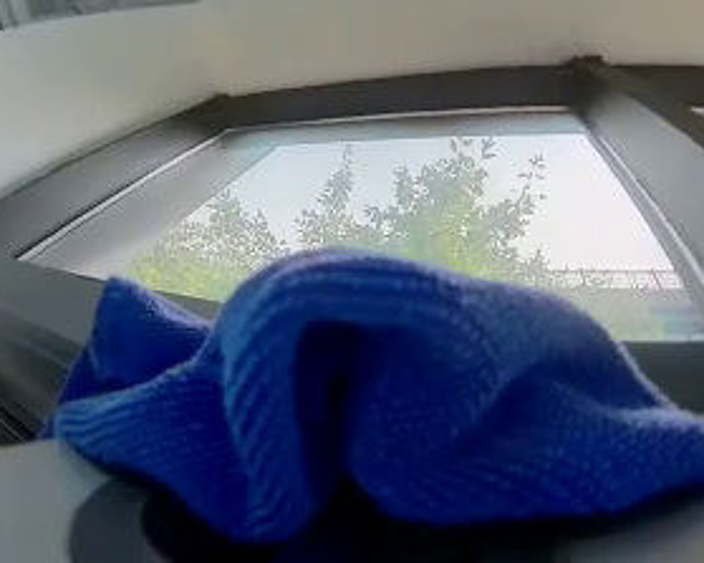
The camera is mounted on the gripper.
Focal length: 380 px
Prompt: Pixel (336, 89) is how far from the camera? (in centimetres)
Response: 87.4

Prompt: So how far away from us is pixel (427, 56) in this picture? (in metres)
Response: 0.777

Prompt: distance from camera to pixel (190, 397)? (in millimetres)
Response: 69

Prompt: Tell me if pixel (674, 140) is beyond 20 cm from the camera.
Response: Yes.

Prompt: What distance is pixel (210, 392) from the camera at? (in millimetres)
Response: 70

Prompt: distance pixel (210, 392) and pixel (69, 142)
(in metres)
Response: 0.792

